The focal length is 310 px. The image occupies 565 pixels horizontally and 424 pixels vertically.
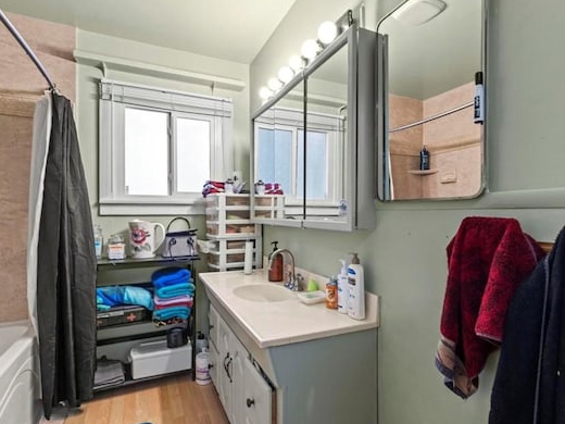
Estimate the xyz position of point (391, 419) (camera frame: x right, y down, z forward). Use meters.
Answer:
(0.41, 0.78, 1.15)

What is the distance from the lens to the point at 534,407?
0.62 m

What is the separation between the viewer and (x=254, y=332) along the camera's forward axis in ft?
3.62

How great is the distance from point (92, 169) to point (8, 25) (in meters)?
1.05

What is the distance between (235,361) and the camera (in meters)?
1.48

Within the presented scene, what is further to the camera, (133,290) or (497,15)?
(133,290)

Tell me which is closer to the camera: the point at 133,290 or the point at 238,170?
the point at 133,290

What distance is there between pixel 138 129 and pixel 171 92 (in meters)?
0.38

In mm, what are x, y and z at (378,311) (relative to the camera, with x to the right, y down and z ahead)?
(381, 393, 1211)

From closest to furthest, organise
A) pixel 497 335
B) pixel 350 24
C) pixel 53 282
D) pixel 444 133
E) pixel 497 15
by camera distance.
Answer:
pixel 497 335
pixel 497 15
pixel 444 133
pixel 350 24
pixel 53 282

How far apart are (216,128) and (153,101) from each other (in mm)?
504

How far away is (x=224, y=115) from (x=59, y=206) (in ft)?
4.52

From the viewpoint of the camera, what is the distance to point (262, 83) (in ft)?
8.09

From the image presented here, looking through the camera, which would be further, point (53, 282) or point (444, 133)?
point (53, 282)

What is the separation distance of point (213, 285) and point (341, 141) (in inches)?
44.3

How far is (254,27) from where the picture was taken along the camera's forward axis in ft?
7.23

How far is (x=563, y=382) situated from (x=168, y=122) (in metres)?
2.61

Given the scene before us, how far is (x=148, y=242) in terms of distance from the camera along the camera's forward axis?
223 cm

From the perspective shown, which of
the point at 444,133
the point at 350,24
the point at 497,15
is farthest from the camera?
the point at 350,24

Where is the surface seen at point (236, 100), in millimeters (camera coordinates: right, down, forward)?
(-394, -958, 2703)

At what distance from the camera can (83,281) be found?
1879 mm

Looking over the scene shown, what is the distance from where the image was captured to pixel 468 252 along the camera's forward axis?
2.58ft

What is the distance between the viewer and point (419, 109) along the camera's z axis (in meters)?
1.07
